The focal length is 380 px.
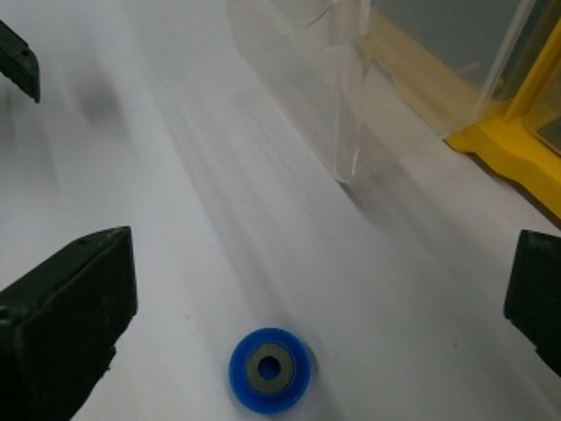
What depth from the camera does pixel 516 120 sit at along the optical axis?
0.562ft

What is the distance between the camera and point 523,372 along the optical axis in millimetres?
137

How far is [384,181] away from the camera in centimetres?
18.7

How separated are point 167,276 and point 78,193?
72 millimetres

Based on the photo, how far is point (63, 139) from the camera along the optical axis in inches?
8.56

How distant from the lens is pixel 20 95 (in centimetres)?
24.1

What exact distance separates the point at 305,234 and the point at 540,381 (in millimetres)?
103

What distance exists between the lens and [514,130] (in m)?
0.169

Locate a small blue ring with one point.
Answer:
(269, 371)

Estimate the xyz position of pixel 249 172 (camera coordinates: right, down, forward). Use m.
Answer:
(-0.016, -0.019, 0.195)

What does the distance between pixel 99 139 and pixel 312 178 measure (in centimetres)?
12.4

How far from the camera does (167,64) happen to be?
0.250m

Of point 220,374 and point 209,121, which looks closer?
point 220,374

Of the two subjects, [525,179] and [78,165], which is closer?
[525,179]

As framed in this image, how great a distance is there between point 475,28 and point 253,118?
0.399 feet

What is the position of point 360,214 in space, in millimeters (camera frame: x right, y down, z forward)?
(37, 2, 177)

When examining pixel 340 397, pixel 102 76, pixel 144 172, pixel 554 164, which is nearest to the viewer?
pixel 340 397

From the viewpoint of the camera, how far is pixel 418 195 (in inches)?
7.14
